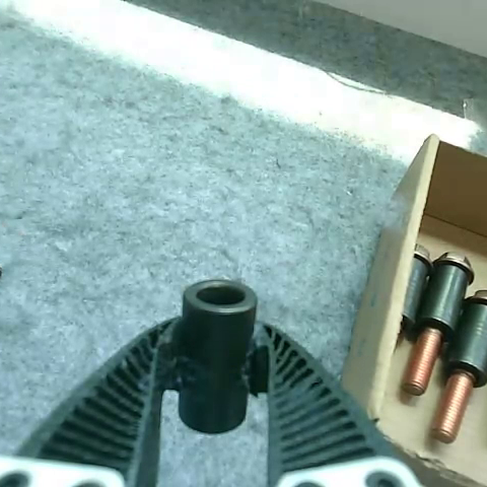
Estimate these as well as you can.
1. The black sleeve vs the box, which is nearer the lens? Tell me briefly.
Pretty sure it's the black sleeve.
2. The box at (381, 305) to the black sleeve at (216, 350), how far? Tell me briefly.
Just about 3 inches.
